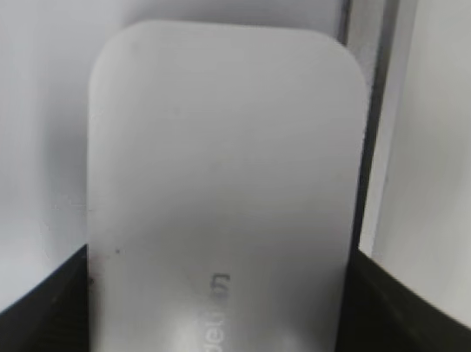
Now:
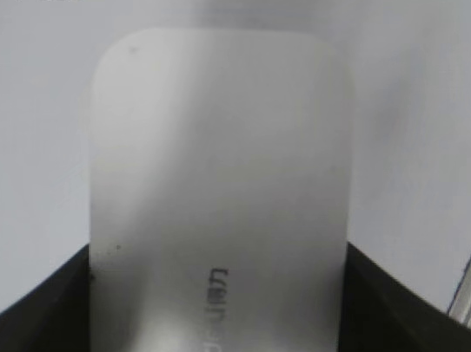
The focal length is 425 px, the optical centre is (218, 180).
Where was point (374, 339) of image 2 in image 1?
on the gripper
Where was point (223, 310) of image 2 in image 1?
moved
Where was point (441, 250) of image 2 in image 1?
out of view
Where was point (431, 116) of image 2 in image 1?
out of view
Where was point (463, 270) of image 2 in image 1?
out of view
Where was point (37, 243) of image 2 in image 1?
out of view
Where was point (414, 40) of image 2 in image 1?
out of view
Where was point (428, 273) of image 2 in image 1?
out of view
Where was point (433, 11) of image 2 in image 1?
out of view
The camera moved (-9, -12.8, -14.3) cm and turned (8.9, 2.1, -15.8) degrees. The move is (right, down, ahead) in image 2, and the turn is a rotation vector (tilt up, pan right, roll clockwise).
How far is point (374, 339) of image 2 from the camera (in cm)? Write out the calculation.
Match in image 1: it moves with the camera, so can't triangulate
Depth ≈ 8.7 cm
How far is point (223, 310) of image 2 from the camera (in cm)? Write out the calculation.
Match in image 1: it moved, so can't triangulate
Depth ≈ 9.5 cm
